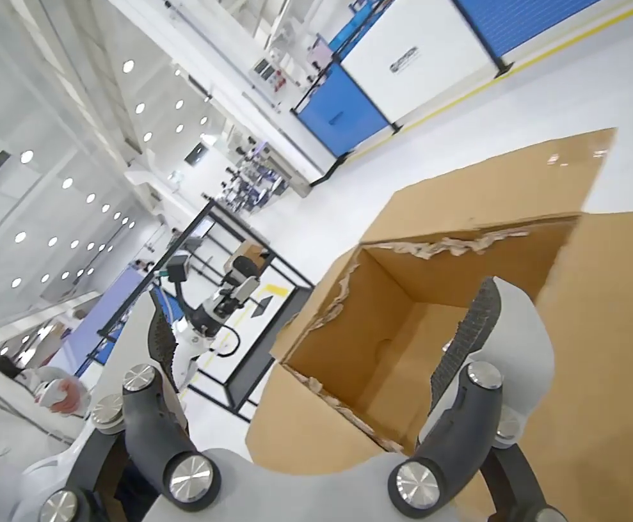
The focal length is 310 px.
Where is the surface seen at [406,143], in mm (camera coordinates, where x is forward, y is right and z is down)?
(3275, 916, -1233)

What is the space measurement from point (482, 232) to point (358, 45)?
3.768 metres

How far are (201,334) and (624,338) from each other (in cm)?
56.5

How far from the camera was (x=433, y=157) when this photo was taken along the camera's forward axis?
8.280 feet

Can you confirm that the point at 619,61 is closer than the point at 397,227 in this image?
No

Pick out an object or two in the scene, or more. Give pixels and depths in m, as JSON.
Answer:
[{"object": "box", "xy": [397, 326], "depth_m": 0.533}]

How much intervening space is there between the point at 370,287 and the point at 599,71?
2128 mm

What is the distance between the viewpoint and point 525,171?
12.43 inches

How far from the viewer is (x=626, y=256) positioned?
0.624 feet

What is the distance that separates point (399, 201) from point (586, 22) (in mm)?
2784

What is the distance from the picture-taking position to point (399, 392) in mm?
455

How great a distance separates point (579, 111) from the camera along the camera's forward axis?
151.0cm

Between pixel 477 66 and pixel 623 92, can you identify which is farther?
pixel 477 66

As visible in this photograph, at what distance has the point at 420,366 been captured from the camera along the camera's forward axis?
0.457m

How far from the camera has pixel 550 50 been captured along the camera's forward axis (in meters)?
2.194

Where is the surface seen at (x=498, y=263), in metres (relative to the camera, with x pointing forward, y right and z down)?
(0.334, 0.198, 0.004)

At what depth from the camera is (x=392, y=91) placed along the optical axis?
11.603 ft

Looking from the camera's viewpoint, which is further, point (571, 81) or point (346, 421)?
point (571, 81)
